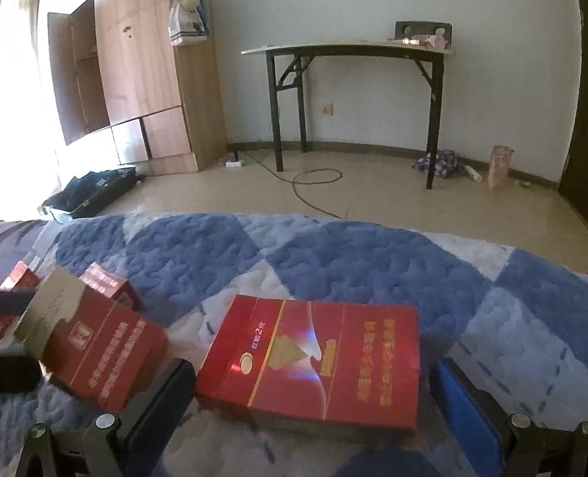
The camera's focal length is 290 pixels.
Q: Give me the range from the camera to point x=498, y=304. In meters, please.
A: about 0.144 meters
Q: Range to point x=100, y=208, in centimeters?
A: about 165.2 centimeters
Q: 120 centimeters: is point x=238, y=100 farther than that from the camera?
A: yes
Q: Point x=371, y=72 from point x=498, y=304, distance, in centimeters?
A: about 182.0 centimeters
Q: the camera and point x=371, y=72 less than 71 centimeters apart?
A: no
